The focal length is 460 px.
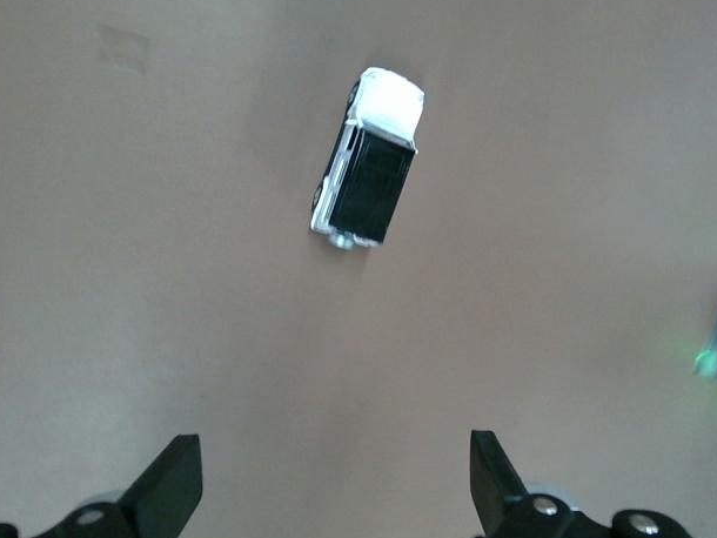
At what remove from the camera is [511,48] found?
369 millimetres

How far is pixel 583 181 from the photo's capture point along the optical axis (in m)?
0.415

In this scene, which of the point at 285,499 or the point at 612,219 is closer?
the point at 285,499

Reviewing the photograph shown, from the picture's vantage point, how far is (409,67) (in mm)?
348

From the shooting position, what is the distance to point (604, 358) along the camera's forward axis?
0.465 meters

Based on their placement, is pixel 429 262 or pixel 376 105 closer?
pixel 376 105

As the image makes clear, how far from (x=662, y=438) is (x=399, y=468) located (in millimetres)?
329

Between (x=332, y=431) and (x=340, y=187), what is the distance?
0.701 feet

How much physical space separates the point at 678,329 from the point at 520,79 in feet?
1.088

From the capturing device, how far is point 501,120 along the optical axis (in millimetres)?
379

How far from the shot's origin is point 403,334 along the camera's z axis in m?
0.393

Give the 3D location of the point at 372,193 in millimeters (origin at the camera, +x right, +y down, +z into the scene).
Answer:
(9, -52, 310)

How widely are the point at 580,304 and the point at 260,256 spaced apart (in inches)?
12.22

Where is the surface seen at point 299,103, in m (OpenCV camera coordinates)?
(-0.043, -0.120, 0.331)

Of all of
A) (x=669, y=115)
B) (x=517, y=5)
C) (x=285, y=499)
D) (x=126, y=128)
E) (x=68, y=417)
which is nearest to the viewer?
(x=126, y=128)

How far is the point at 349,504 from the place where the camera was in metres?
0.412

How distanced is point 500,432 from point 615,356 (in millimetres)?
149

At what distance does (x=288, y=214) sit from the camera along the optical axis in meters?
0.345

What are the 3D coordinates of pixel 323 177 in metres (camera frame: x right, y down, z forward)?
(-0.026, -0.068, 0.343)

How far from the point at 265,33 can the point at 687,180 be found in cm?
42.5

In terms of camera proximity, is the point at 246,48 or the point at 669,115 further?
the point at 669,115

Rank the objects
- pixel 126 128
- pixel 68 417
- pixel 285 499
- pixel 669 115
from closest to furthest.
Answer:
pixel 126 128
pixel 68 417
pixel 285 499
pixel 669 115

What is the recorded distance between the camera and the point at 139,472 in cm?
35.1
